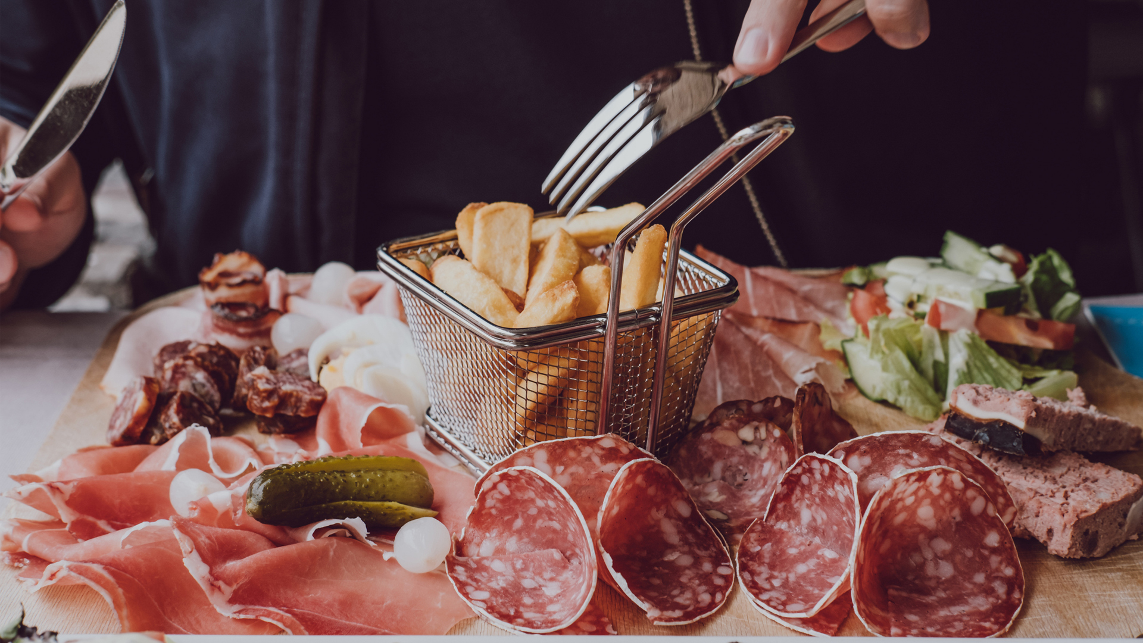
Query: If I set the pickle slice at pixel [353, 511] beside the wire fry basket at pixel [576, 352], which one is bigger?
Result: the wire fry basket
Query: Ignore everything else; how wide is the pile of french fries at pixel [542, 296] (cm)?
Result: roughly 9.0 centimetres
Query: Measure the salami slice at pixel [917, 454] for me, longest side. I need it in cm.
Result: roughly 5.6 centimetres
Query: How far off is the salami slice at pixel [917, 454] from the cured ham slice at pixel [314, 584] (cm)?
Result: roughly 19.4 centimetres
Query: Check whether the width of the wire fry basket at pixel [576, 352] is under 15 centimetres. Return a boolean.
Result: true
